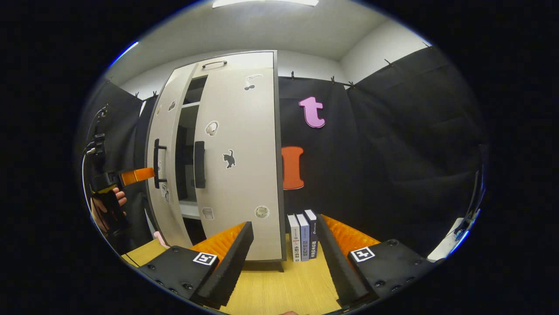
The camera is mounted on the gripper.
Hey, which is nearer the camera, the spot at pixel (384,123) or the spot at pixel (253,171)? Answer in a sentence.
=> Measured from the camera, the closer of the spot at pixel (384,123) and the spot at pixel (253,171) is the spot at pixel (253,171).
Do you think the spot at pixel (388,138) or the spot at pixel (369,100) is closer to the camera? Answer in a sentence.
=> When the spot at pixel (388,138) and the spot at pixel (369,100) are compared by distance to the camera, the closer is the spot at pixel (388,138).
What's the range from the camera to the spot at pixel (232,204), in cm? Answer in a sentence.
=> The camera's distance to the spot at pixel (232,204) comes out to 38.2cm.
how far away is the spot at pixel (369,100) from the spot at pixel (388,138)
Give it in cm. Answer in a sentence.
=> The segment joining the spot at pixel (388,138) and the spot at pixel (369,100) has a length of 40.2cm.
